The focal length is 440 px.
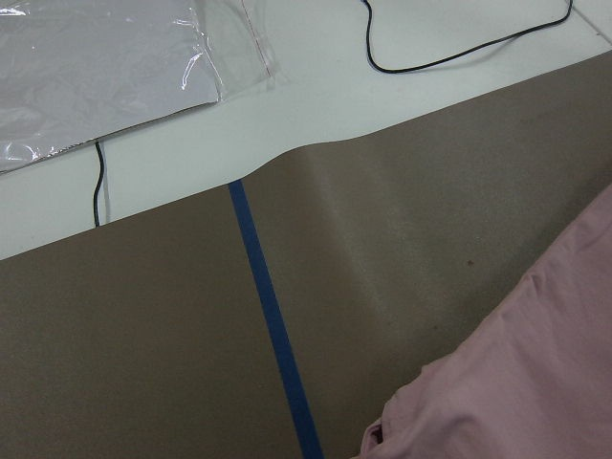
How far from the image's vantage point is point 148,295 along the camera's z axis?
0.931 ft

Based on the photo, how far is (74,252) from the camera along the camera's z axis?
30.8 centimetres

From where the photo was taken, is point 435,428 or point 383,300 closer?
point 435,428

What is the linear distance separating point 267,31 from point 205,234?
1.183 feet

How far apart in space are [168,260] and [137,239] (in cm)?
3.1

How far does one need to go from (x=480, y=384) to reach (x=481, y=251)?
3.15 inches

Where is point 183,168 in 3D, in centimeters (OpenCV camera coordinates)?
(-13.0, -6.7, 46.8)

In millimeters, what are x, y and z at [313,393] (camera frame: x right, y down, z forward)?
(4, 87, 240)

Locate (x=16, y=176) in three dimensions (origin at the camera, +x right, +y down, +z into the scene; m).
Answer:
(-0.325, -0.063, 0.497)

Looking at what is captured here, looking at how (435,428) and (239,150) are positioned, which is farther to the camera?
(239,150)

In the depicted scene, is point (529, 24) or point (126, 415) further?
point (529, 24)

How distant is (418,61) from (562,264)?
32.0cm

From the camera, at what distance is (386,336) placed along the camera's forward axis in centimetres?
24.9

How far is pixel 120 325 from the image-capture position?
277 mm

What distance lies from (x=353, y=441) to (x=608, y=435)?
12.2 centimetres

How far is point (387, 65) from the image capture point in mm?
498

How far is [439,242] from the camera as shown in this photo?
0.892 ft

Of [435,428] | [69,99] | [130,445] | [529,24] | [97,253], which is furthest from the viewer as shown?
[69,99]

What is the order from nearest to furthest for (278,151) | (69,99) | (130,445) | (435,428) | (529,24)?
(435,428), (130,445), (278,151), (529,24), (69,99)

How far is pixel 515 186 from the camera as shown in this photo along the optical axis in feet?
0.928

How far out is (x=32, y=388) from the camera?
0.871 feet

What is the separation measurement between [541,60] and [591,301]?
332 millimetres

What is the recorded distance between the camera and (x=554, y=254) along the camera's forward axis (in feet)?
0.838
